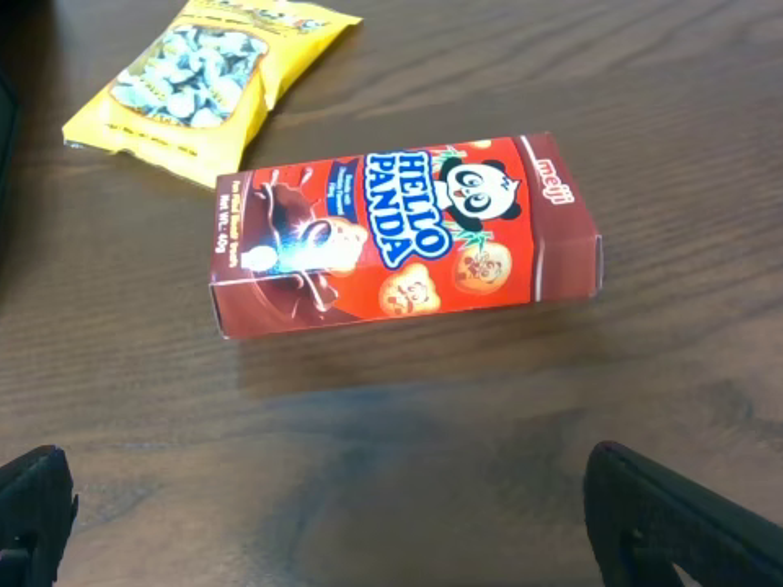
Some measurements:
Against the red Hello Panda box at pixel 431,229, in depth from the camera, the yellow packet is farther.
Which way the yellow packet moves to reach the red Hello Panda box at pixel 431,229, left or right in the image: right.
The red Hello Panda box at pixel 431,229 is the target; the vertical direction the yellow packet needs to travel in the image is down.
